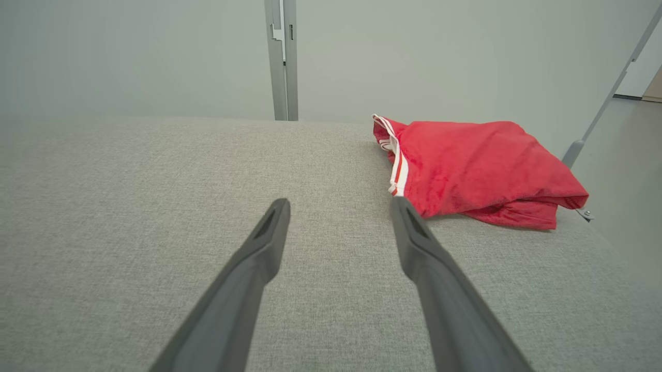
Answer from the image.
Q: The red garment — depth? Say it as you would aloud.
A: twenty-seven centimetres
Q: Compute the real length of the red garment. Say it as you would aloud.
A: twenty centimetres
